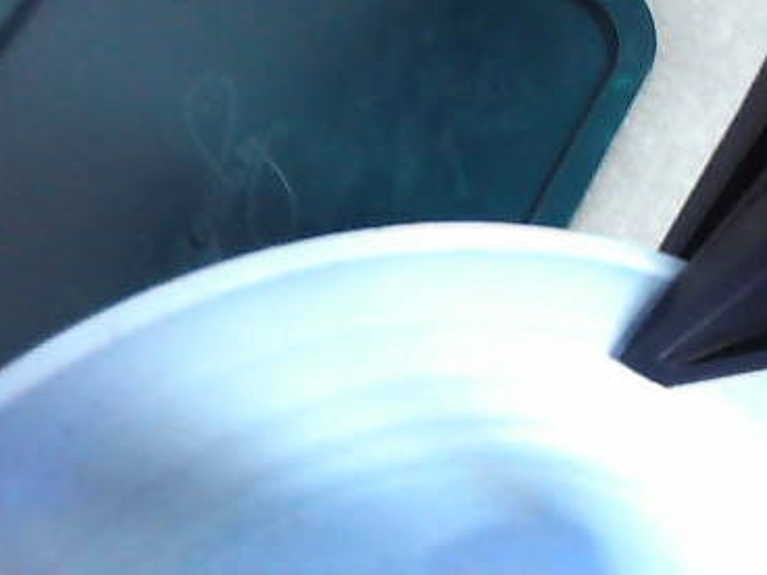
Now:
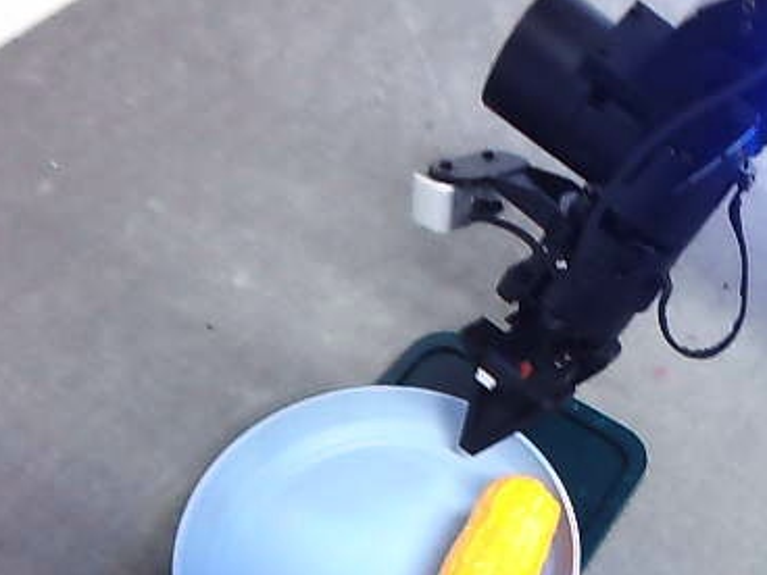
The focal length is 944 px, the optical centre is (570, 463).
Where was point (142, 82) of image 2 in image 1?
out of view
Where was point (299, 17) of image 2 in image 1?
out of view
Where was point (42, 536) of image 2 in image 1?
out of view
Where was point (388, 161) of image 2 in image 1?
out of view
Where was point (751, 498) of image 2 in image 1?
out of view
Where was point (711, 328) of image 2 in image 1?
out of view
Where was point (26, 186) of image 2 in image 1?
out of view
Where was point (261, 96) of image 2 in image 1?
out of view
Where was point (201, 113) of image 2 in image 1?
out of view
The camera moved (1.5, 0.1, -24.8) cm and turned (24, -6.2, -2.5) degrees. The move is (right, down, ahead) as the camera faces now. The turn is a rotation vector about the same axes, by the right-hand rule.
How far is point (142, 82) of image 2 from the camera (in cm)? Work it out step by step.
Match in image 1: out of view, so can't triangulate
Depth ≈ 69.3 cm
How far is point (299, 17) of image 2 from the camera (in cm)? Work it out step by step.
Match in image 1: out of view, so can't triangulate
Depth ≈ 75.2 cm
